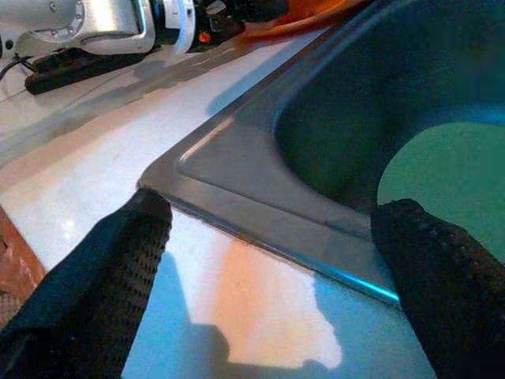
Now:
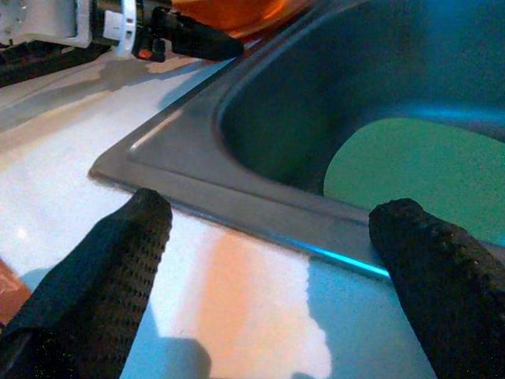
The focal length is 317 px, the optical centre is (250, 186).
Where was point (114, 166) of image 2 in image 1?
[162, 180]
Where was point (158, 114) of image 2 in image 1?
[210, 119]
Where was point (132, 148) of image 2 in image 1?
[181, 159]
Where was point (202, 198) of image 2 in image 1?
[261, 221]
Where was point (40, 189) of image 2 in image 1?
[90, 198]
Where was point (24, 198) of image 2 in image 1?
[75, 207]
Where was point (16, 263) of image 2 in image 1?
hidden
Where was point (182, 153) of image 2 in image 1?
[236, 166]
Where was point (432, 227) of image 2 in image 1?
on the gripper
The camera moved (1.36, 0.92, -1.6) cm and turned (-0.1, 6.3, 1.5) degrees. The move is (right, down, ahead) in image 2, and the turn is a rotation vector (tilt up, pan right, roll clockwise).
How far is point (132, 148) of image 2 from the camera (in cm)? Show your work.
Match in image 1: (181, 159)
Lens distortion: small
Without the rotation = (181, 159) rotated by (0.1, -6.3, -1.5) degrees = (143, 160)
Shift in y = 160 − 148 = 12 px
Pixels from centre = 160 − 186 = -26 px
Depth = (focal length × move down − pixels from centre × move ahead) ÷ shift = (317 × 0.92 − (-26) × (-1.6)) ÷ 12 = (291.64 − 41.6) ÷ 12 = 250.04 ÷ 12 = 20.8 cm
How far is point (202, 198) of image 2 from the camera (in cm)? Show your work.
Match in image 1: (261, 221)
Lens distortion: small
Without the rotation = (261, 221) rotated by (0.1, -6.3, -1.5) degrees = (227, 221)
Shift in x = 227 − 202 = 25 px
Pixels from centre = 227 − 250 = -23 px
Depth = (focal length × move right − pixels from centre × move ahead) ÷ shift = (317 × 1.36 − (-23) × (-1.6)) ÷ 25 = (431.12 − 36.8) ÷ 25 = 394.32 ÷ 25 = 15.8 cm
